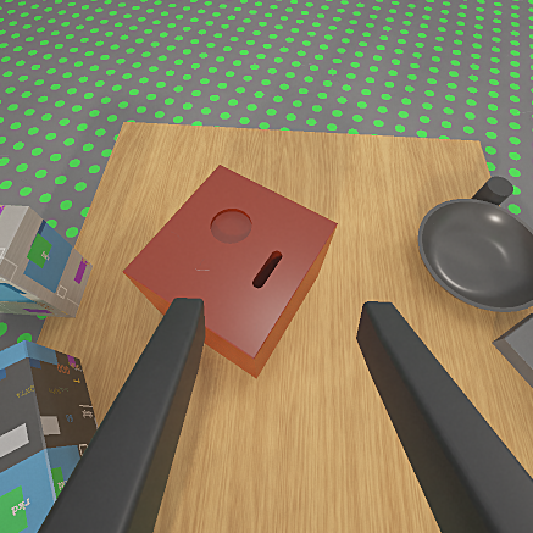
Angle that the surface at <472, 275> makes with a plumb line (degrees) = 90
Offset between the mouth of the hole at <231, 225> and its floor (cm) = 0.3
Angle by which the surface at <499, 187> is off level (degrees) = 1
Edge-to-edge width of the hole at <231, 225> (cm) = 2.3
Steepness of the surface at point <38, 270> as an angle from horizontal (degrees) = 90
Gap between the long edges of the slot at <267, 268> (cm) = 0.6
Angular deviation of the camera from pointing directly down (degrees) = 25
